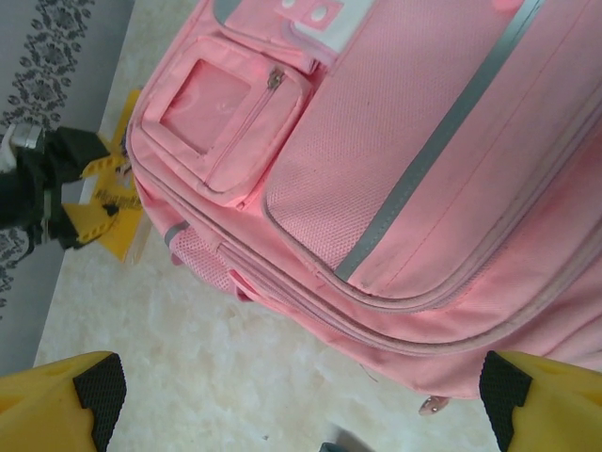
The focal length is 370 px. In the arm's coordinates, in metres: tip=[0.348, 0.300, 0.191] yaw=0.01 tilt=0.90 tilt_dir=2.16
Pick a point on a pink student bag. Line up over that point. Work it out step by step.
Pink student bag: at (374, 169)
Where the gripper would land: (435, 349)
Offset right in the picture ≈ -0.020 m
Offset up in the picture ≈ 0.098 m
Picture right, in the arm's axes = (cos(yaw), sin(yaw)) = (cos(0.01), sin(0.01)) = (1.000, 0.010)
Picture up, in the arm's axes = (-sin(yaw), cos(yaw)) = (-0.010, 1.000)
Move = offset right × picture right + offset up × picture up = -0.020 × (1.000, 0.010) + 0.098 × (-0.010, 1.000) = (-0.021, 0.098) m
Target = tip + move = (0.348, 0.300) + (-0.021, 0.098) = (0.327, 0.398) m
Distance to move = √((-0.021)² + 0.098²) = 0.100 m
Lined up before the move (within 0.02 m)? 0.100 ≥ 0.02, so no
